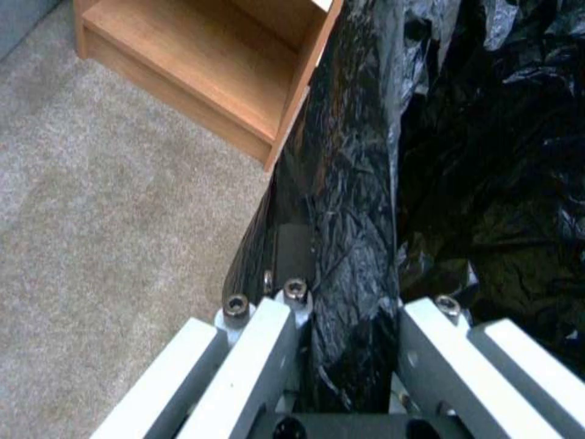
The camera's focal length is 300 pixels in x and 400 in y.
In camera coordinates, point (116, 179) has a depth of 48 centimeters.
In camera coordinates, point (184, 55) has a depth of 58 centimeters.
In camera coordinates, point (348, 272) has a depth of 9 centimeters.
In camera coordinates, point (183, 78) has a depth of 55 centimeters.
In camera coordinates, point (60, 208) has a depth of 42 centimeters.
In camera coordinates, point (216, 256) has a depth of 50 centimeters.
